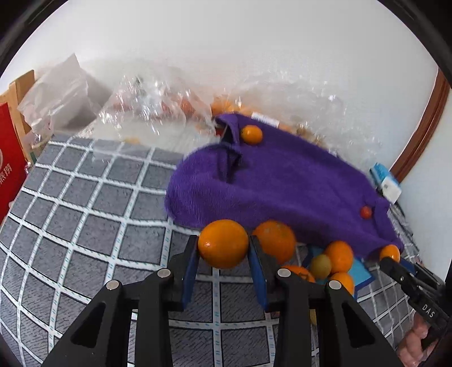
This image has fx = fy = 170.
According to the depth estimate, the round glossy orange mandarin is 101 millimeters from the camera.
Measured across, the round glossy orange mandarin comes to 32 millimeters.
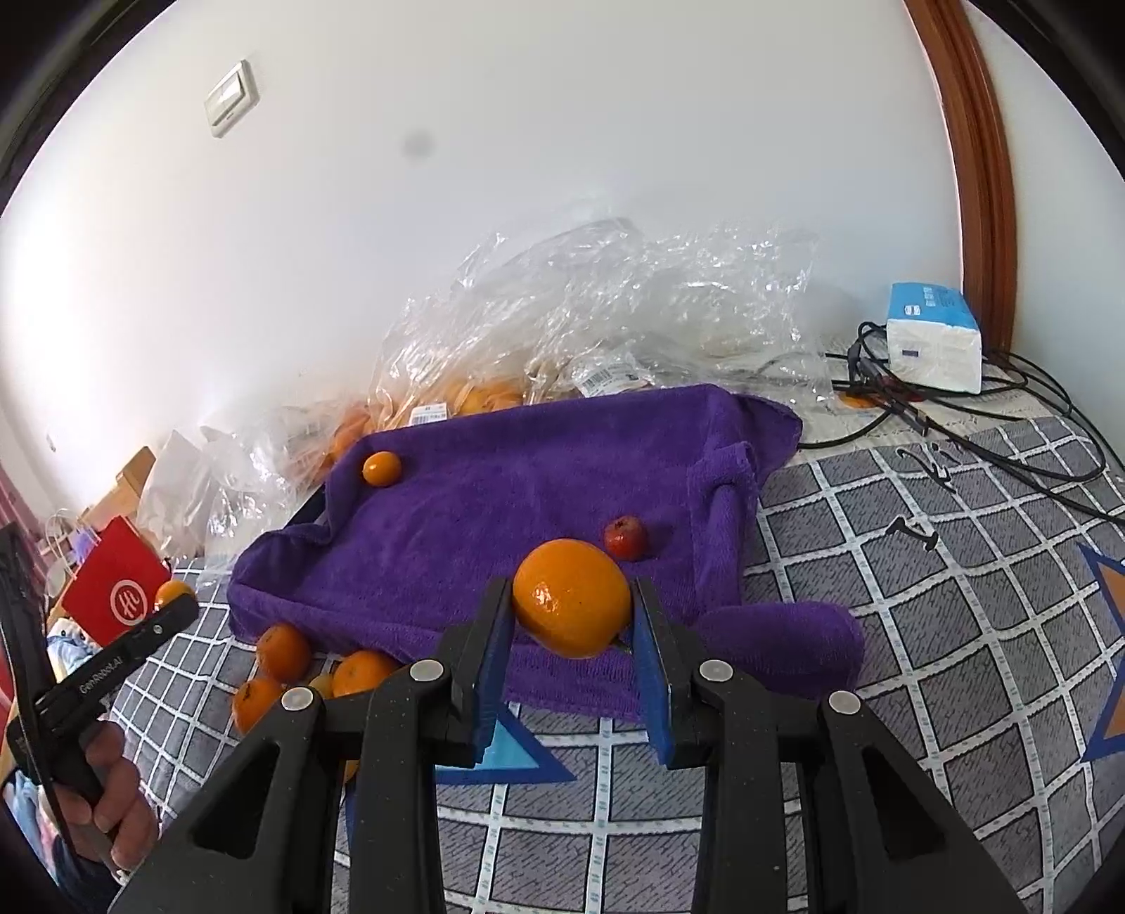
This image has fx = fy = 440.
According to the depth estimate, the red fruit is 212 millimeters from the camera.
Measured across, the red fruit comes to 22 millimeters.
